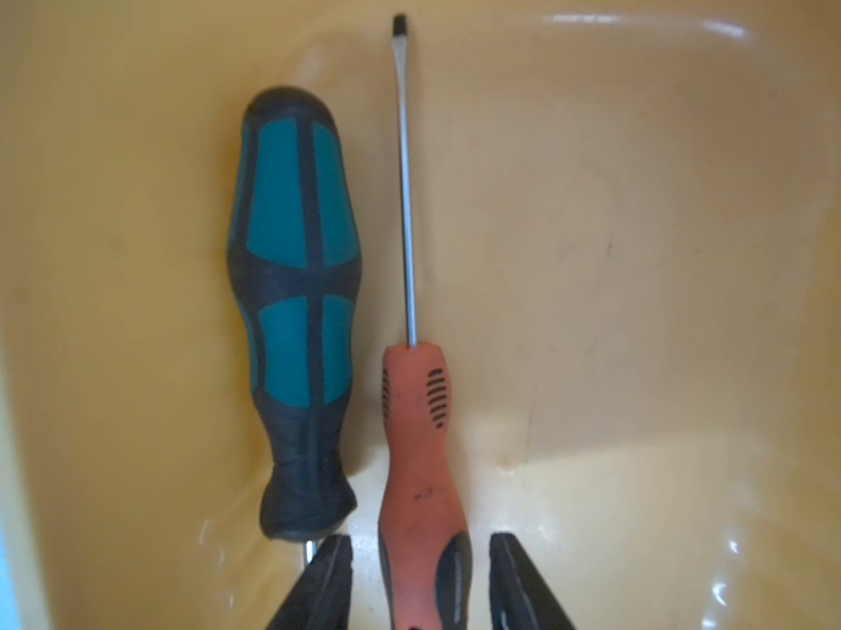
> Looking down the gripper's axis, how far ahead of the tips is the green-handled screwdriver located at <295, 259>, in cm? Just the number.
1.6
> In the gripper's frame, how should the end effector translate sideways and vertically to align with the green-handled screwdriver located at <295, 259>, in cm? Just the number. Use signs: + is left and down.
(2.7, -6.6)
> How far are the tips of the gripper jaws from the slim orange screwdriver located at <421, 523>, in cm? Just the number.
1.2
